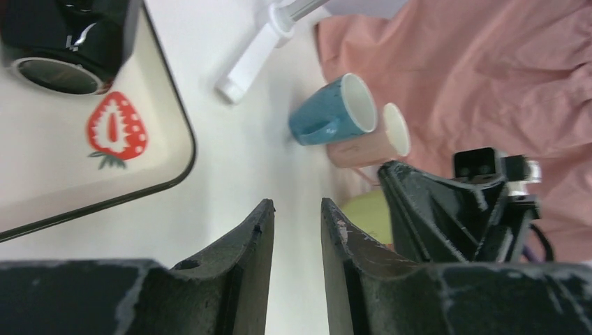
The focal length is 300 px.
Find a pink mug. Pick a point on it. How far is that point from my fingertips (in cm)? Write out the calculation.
Where the fingertips would meet: pixel (296, 206), depth: about 14.9 cm
Pink mug: pixel (375, 148), depth: about 42.9 cm
Ahead = object depth - fingertip depth = 42.9 - 14.9 = 28.0 cm
Right of the fingertips: about 10.8 cm
Down from the fingertips: about -4.7 cm
Distance = sqrt(ahead^2 + right^2 + down^2) = sqrt(28.0^2 + 10.8^2 + (-4.7)^2) = 30.4 cm
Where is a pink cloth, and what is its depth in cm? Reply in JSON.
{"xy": [479, 65], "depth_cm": 48.3}
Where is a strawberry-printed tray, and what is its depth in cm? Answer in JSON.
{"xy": [97, 150], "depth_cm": 23.3}
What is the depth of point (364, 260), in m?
0.075
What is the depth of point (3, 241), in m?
0.177
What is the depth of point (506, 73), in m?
0.465
